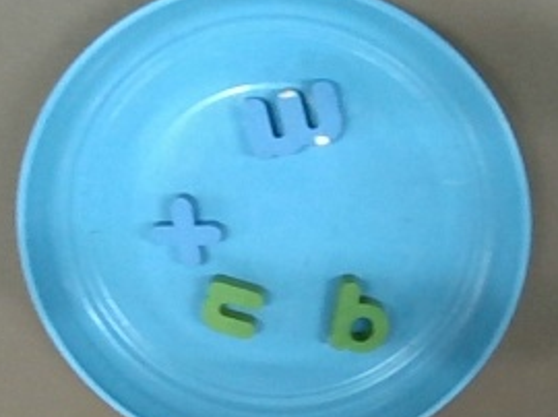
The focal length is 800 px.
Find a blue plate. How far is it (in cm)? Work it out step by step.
Location: (273, 197)
Endpoints: (19, 219), (530, 219)
Span in pixels = 530 - 19 = 511 px
Physical span ≈ 19.7 cm
Distance = focal length * physical span / span in pixels = 800 * 19.7 / 511 = 30.8 cm
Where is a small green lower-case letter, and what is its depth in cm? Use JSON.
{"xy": [232, 298], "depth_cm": 33.7}
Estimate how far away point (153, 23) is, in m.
0.286
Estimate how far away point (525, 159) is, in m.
0.329
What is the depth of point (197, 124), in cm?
31.7
